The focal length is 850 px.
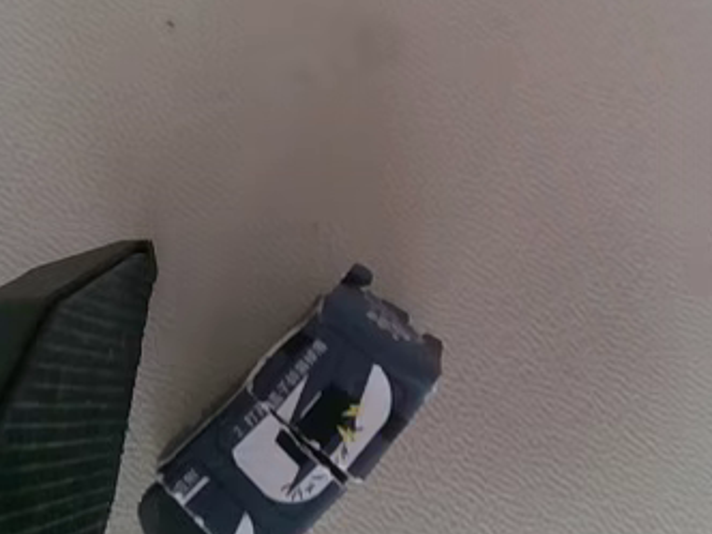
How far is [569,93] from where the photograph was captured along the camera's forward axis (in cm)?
12.0

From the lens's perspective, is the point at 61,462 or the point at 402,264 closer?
the point at 61,462

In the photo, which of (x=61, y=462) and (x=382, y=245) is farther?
(x=382, y=245)

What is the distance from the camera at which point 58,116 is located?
10.6 cm

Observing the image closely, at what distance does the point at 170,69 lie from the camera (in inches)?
4.32

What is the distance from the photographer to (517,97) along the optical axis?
0.119 m

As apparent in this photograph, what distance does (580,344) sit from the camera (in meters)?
0.112

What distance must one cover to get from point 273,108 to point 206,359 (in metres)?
0.034

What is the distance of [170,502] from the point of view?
0.095 metres

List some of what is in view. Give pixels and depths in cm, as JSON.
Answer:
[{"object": "small dark cylinder", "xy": [290, 438], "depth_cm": 9.5}]

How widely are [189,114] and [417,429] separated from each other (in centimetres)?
5.0

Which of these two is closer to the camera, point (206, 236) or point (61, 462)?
point (61, 462)

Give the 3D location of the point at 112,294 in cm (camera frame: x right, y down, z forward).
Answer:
(-2.5, 0.3, 8.7)

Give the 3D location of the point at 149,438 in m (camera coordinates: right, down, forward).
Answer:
(-0.025, 0.021, 0.106)

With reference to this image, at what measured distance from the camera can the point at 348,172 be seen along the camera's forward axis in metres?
0.113

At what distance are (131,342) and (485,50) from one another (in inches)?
2.48

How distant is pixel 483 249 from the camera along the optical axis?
0.114 meters

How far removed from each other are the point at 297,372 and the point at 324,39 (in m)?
0.046
